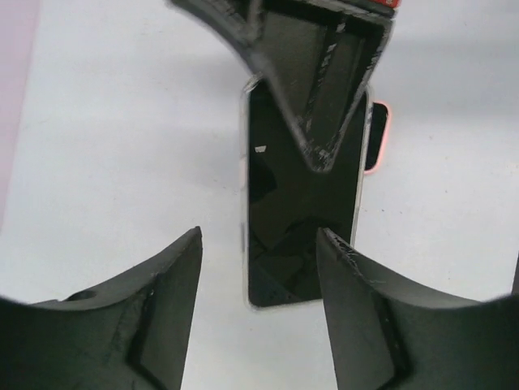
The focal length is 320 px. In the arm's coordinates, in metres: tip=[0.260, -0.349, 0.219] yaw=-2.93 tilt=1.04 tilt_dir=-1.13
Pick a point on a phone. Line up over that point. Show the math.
Phone: pixel (290, 201)
Going straight down, the gripper lands at: (286, 235)
Offset right in the picture ≈ 0.005 m
Offset up in the picture ≈ 0.020 m
Picture right, in the arm's axes = (cos(yaw), sin(yaw)) = (cos(-2.93), sin(-2.93)) = (-0.978, -0.210)
Picture up, in the arm's axes = (-sin(yaw), cos(yaw)) = (0.210, -0.978)
Move = offset right × picture right + offset up × picture up = 0.005 × (-0.978, -0.210) + 0.020 × (0.210, -0.978) = (-0.001, -0.021) m
Target = tip + move = (0.260, -0.349) + (-0.001, -0.021) = (0.259, -0.370) m
Distance to move = √((-0.001)² + (-0.021)²) = 0.021 m
Lined up already (within 0.02 m)? 0.021 ≥ 0.02, so no
